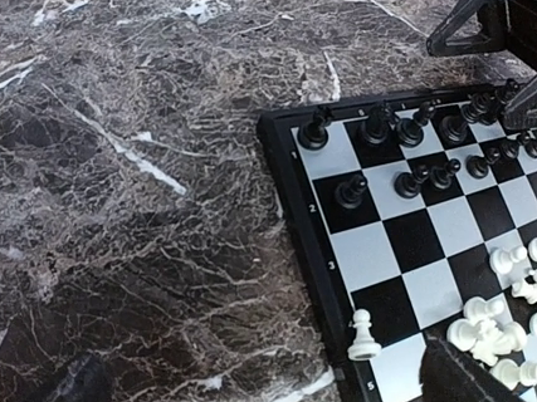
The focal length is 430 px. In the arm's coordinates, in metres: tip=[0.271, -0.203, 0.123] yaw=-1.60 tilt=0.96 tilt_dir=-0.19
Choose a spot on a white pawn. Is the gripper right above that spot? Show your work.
White pawn: at (364, 348)
Spot straight below the gripper: (215, 373)
Gap right in the picture ≈ 0.064 m
Gap up in the picture ≈ 0.010 m
Picture right, in the arm's axes = (cos(yaw), sin(yaw)) = (cos(-1.60), sin(-1.60)) = (-0.029, -1.000)
Picture up, in the arm's axes = (-sin(yaw), cos(yaw)) = (1.000, -0.029)
Move = gap right × picture right + gap up × picture up = 0.064 × (-0.029, -1.000) + 0.010 × (1.000, -0.029) = (0.008, -0.064) m
New position = tip + move = (0.271, -0.203) + (0.008, -0.064) = (0.279, -0.267) m
Length of the move = √(0.008² + (-0.064)²) = 0.064 m
Lined up (within 0.02 m)? 0.064 ≥ 0.02, so no
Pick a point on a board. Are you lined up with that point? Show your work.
Board: at (406, 260)
Spot straight below the gripper: (215, 373)
Gap right in the picture ≈ 0.098 m
Gap up in the picture ≈ 0.055 m
Picture right, in the arm's axes = (cos(yaw), sin(yaw)) = (cos(-1.60), sin(-1.60)) = (-0.029, -1.000)
Picture up, in the arm's axes = (-sin(yaw), cos(yaw)) = (1.000, -0.029)
Move = gap right × picture right + gap up × picture up = 0.098 × (-0.029, -1.000) + 0.055 × (1.000, -0.029) = (0.052, -0.100) m
New position = tip + move = (0.271, -0.203) + (0.052, -0.100) = (0.323, -0.303) m
Length of the move = √(0.052² + (-0.100)²) = 0.113 m
Lined up (within 0.02 m)? 0.113 ≥ 0.02, so no
